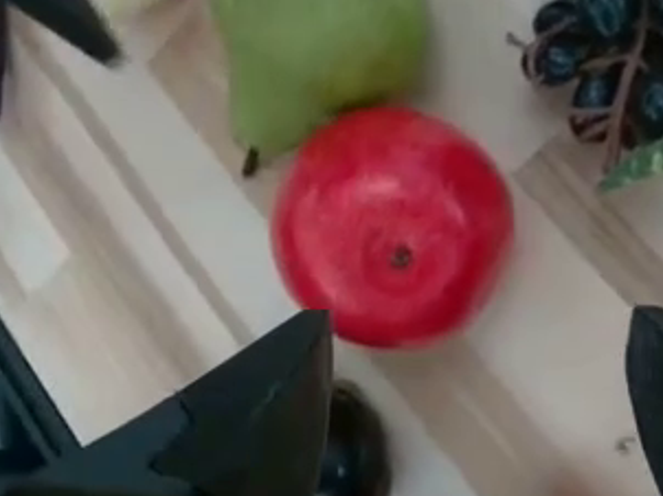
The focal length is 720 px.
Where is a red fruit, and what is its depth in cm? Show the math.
Location: (391, 220)
Edges: (343, 334), (441, 123)
Size in the image = sqrt((441 - 343)^2 + (334 - 123)^2) = 233 px
True size: about 7.4 cm
Distance from the camera = focal length * true size / size in the image = 720 * 7.4 / 233 = 22.9 cm
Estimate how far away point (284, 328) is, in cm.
9.8
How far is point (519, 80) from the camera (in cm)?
26.8
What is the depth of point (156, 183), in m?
0.32
